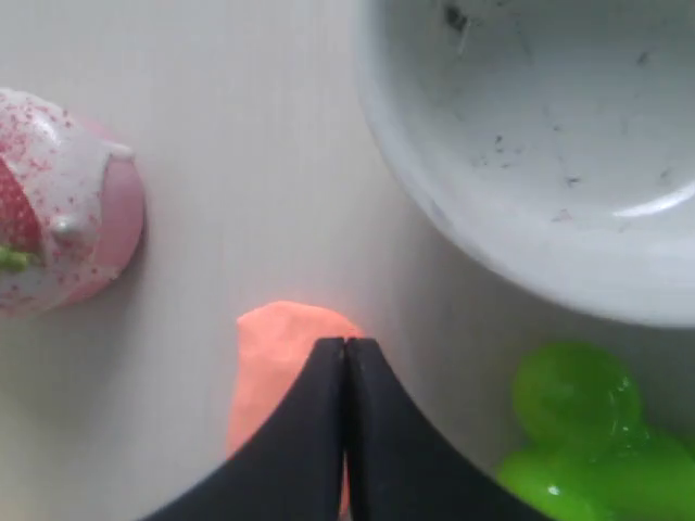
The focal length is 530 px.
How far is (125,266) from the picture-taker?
0.562 feet

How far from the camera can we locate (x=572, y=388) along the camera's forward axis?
0.445ft

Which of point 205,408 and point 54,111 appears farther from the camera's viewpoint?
point 205,408

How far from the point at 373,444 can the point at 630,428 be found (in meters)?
0.090

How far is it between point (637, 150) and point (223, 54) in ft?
0.427

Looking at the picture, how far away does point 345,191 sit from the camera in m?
0.169

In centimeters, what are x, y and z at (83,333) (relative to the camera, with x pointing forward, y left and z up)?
(17.9, 8.7, -3.2)

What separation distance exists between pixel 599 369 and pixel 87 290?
14.4 cm

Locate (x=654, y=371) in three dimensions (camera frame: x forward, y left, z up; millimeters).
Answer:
(154, -88, -39)

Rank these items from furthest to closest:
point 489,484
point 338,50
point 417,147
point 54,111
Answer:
point 338,50 > point 54,111 > point 417,147 > point 489,484

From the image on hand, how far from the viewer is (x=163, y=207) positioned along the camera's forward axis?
0.177 metres

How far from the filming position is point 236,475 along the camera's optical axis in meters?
0.067

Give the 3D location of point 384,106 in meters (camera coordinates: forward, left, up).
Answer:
(0.116, -0.009, 0.028)

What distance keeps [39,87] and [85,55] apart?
0.019m

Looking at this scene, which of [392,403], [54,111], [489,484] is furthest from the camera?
[54,111]

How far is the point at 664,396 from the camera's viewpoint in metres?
0.153

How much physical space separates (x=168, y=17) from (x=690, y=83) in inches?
6.34

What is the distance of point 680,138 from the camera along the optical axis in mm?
150

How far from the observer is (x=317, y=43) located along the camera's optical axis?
0.173 meters

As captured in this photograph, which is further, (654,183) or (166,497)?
(166,497)

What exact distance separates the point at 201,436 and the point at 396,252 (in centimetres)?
8.6

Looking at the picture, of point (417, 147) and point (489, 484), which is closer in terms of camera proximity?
point (489, 484)

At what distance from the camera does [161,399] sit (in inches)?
6.86
